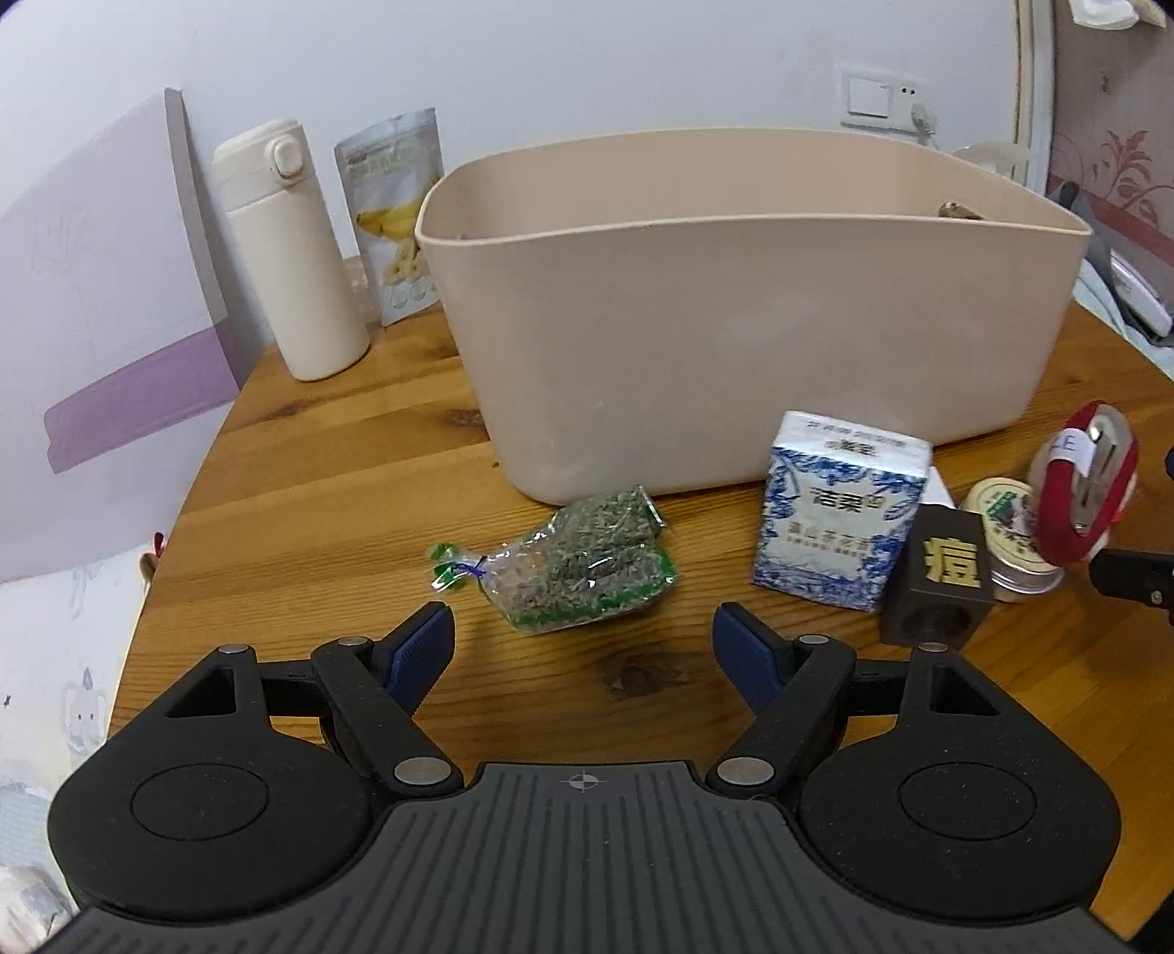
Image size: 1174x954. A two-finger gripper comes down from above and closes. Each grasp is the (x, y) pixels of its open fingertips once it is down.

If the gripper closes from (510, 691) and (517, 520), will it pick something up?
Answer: Yes

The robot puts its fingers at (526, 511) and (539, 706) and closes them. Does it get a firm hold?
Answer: Yes

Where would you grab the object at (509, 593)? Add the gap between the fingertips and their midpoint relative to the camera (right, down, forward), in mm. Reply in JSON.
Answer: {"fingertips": [[497, 531], [675, 663]], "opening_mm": 89, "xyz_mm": [-3, 38, 190]}

